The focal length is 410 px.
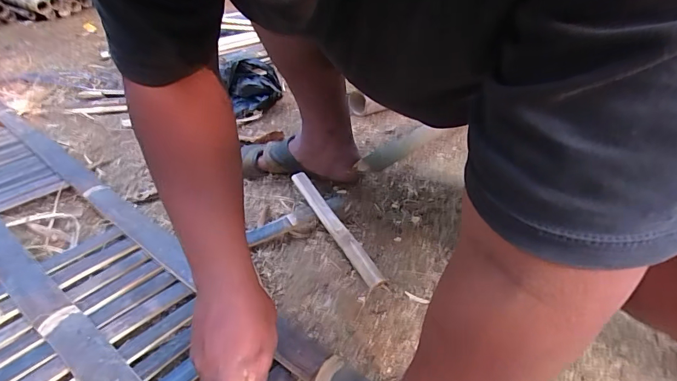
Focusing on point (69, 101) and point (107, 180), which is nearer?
point (107, 180)

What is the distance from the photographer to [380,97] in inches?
16.17

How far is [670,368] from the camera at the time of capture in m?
0.449

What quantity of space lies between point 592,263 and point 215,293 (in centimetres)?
31.0

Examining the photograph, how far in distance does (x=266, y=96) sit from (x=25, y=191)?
20.88 inches

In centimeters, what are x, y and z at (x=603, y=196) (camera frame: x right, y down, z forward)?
(10.1, 0.2, 15.5)

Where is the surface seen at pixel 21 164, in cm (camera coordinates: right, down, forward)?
(-64.4, -5.3, 82.8)

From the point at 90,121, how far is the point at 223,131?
807 mm

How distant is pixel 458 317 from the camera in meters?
0.240

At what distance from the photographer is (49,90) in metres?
1.178

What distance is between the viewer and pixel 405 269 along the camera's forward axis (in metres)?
0.580

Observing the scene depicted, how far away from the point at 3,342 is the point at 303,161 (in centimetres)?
47.8

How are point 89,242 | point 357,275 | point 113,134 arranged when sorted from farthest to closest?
point 113,134 > point 89,242 > point 357,275

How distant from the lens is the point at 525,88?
6.24 inches

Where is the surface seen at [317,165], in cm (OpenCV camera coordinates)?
(-3.7, -4.6, 73.0)

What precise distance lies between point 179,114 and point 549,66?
0.326 metres

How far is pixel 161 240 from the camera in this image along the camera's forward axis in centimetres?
60.5

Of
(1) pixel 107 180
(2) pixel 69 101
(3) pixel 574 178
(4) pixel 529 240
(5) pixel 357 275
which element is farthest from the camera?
(2) pixel 69 101

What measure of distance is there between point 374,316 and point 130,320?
302 mm

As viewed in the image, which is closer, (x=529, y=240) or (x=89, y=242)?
(x=529, y=240)

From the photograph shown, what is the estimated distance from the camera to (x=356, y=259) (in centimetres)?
58.1

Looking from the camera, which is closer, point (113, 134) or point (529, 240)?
point (529, 240)

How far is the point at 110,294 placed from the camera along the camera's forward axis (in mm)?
537
